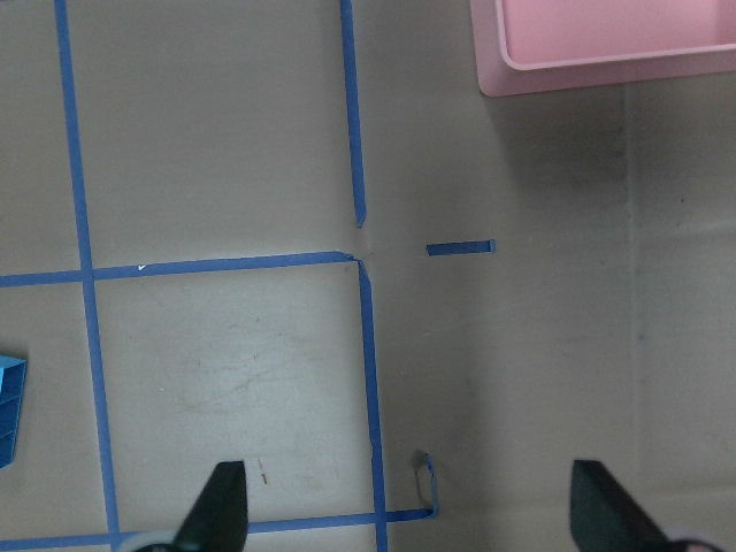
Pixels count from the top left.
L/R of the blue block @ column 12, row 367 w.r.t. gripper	Left
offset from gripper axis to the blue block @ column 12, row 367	12.5 inches left, then 2.0 inches down
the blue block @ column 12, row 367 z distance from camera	17.6 inches
